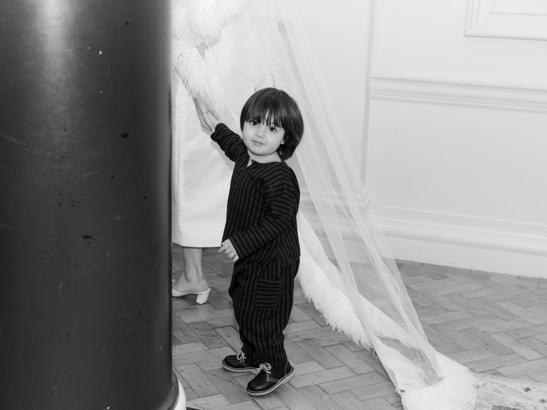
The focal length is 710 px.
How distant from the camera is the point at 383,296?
83.5 inches

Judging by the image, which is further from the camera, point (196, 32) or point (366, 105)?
point (366, 105)

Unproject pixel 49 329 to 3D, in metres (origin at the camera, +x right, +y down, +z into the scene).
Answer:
(-0.39, 0.22, 1.24)

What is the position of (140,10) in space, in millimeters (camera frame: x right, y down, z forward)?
(-227, -333, 1217)

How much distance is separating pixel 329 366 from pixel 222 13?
1.14 meters

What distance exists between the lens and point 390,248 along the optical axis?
3.27m

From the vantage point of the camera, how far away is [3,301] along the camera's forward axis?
4.06 feet

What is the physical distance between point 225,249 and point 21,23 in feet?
2.82

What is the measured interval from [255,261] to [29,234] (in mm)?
821

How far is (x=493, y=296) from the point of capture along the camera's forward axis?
9.21 feet

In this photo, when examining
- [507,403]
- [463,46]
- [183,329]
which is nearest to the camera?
[507,403]

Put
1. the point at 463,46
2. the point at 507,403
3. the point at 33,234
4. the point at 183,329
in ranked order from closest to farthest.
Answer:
the point at 33,234 → the point at 507,403 → the point at 183,329 → the point at 463,46

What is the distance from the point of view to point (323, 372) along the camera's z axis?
2141 millimetres

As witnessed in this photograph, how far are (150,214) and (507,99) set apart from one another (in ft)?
6.71

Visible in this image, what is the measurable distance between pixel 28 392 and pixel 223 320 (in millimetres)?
1229

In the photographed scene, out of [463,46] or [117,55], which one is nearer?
[117,55]

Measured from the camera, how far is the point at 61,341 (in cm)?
126

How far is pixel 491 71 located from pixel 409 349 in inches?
54.5

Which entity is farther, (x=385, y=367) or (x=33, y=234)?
(x=385, y=367)

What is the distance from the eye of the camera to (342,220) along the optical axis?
218 cm

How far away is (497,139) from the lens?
301 cm

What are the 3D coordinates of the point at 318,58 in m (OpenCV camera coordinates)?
(0.20, -0.65, 3.18)

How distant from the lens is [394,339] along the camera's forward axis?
214cm
